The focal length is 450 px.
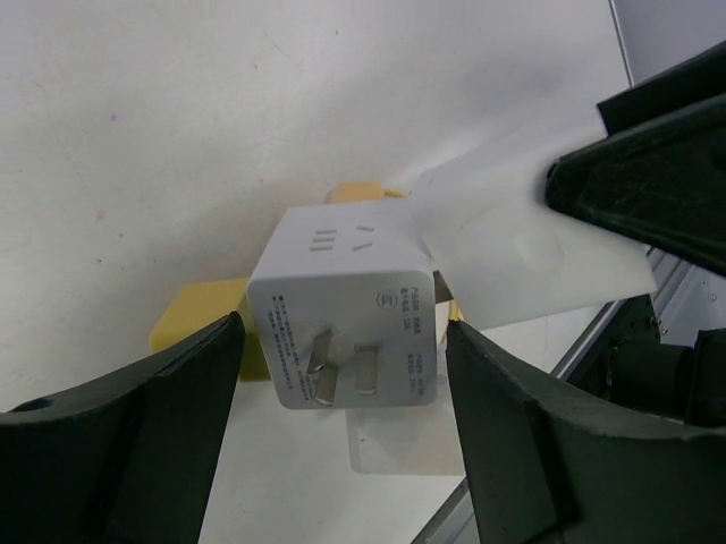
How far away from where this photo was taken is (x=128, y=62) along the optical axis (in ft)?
0.614

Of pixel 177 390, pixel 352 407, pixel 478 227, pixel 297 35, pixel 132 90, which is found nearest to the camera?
pixel 177 390

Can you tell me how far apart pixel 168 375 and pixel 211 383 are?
0.088 ft

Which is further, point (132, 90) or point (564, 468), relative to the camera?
point (132, 90)

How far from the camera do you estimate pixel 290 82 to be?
23.2 centimetres

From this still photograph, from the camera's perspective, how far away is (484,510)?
0.102 m

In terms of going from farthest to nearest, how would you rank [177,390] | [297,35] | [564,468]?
[297,35]
[177,390]
[564,468]

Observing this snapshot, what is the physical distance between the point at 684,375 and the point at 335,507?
28.7cm

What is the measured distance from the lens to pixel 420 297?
13.0cm

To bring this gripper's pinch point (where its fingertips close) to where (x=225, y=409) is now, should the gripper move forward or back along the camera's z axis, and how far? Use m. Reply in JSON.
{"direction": "back", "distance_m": 0.018}

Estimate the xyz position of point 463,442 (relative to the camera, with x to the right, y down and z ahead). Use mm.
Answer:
(28, 47, 123)

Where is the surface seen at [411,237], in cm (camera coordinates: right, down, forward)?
(1.6, -1.2, 14.3)

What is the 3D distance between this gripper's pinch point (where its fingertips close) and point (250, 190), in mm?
102

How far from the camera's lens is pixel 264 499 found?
0.719 feet

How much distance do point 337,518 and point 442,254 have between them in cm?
18.3

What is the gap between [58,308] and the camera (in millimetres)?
171

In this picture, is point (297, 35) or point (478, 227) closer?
point (478, 227)

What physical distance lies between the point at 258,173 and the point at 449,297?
0.407ft

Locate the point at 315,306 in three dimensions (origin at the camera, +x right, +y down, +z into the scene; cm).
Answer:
(-1.4, 1.0, 13.4)

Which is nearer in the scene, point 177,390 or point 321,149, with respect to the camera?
point 177,390

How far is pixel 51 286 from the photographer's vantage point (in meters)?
0.170

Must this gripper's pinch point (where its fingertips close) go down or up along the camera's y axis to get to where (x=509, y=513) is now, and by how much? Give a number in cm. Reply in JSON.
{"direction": "down", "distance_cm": 2.8}

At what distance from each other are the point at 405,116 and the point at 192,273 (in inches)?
6.41

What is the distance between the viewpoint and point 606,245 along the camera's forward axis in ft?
0.375

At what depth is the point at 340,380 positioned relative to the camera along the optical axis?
144 millimetres

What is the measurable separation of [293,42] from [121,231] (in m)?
0.132

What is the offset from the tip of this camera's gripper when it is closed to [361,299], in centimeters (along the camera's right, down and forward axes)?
(0.6, -1.0, -1.8)
